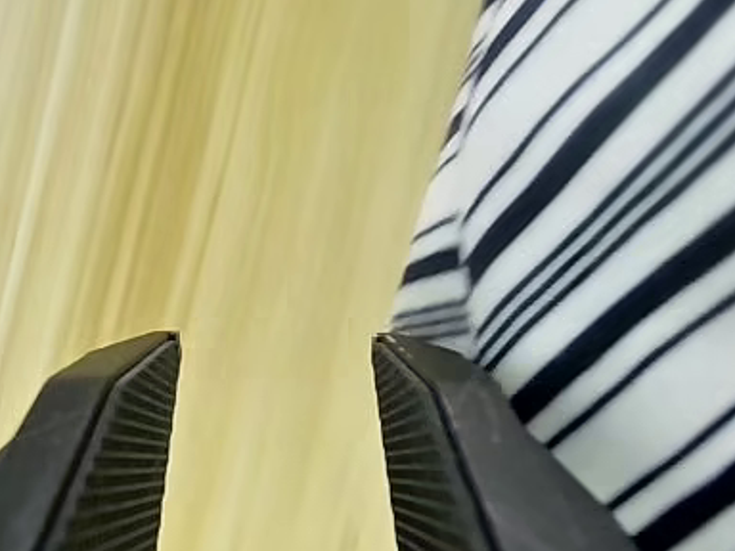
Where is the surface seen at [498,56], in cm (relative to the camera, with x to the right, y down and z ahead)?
(2.4, -4.1, 11.7)

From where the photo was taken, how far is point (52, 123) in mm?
271

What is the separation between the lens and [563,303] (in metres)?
0.093

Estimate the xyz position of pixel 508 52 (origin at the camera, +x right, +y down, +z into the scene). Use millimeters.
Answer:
(25, -41, 115)

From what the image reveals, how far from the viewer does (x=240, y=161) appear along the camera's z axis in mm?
173

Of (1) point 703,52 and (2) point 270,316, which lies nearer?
(1) point 703,52

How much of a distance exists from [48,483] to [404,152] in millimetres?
99

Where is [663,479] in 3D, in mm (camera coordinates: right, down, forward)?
(39, 27, 81)

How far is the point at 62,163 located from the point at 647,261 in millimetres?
247

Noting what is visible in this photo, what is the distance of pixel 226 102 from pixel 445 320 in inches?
4.44

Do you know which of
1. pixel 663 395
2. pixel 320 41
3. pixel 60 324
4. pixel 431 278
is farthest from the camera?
pixel 60 324

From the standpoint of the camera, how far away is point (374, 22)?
149 mm

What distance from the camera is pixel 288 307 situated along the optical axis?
0.146 meters

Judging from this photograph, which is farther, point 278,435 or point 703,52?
point 278,435

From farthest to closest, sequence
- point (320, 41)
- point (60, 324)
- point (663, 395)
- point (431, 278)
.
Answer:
point (60, 324) → point (320, 41) → point (431, 278) → point (663, 395)

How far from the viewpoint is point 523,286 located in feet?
0.325

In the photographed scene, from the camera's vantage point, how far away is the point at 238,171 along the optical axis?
17.2cm

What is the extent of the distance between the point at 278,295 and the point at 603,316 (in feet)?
0.273

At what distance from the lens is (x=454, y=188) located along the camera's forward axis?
11.7cm

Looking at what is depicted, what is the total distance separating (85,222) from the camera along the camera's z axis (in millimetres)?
228

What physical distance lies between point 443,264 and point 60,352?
17.7 cm

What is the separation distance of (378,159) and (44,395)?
0.302 ft

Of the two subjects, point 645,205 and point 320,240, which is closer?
point 645,205
